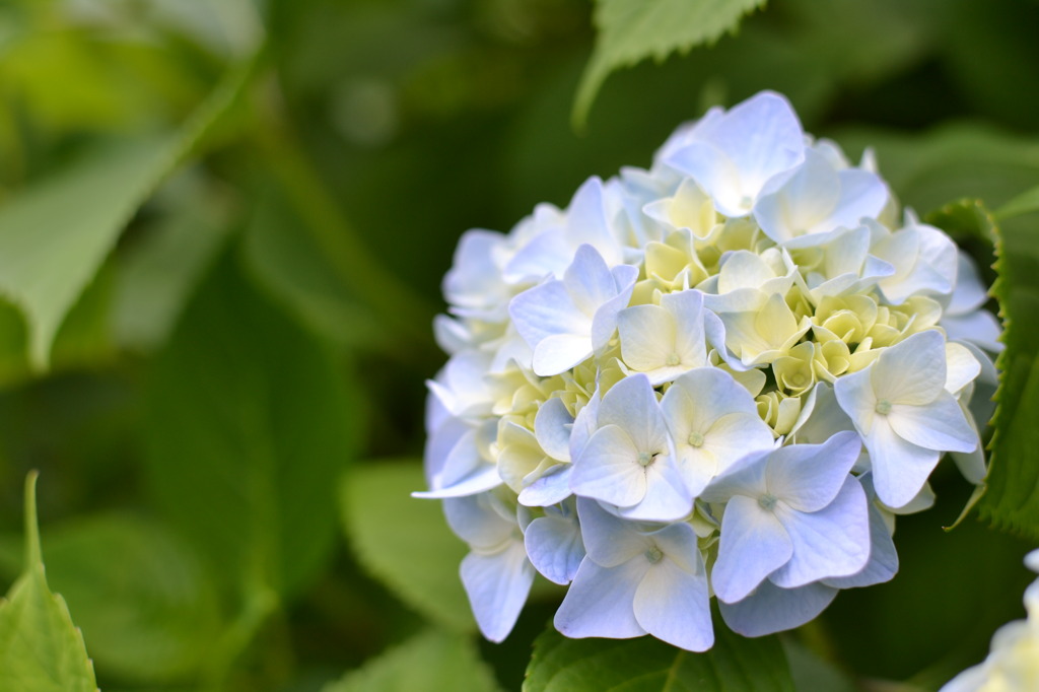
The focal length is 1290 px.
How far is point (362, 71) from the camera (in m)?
0.54
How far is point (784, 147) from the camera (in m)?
0.30
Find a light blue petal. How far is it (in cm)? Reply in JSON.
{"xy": [776, 609], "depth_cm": 27.4}
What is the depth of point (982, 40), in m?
0.42
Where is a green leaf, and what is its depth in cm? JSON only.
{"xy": [249, 435], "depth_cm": 42.8}
